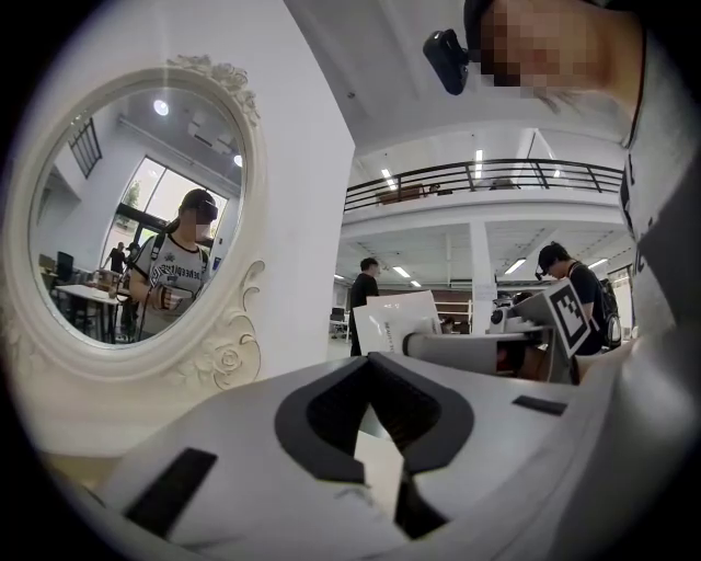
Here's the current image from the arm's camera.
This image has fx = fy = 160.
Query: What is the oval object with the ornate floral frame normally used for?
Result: Looking at your reflection
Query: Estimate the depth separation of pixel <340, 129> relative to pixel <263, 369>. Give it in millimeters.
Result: approximately 396 mm
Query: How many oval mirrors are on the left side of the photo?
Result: One
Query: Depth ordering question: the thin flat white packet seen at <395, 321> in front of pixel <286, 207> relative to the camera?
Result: yes
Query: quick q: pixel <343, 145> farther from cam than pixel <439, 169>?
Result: no
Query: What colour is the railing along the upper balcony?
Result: Black
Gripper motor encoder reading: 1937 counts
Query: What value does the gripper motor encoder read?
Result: 1937 counts
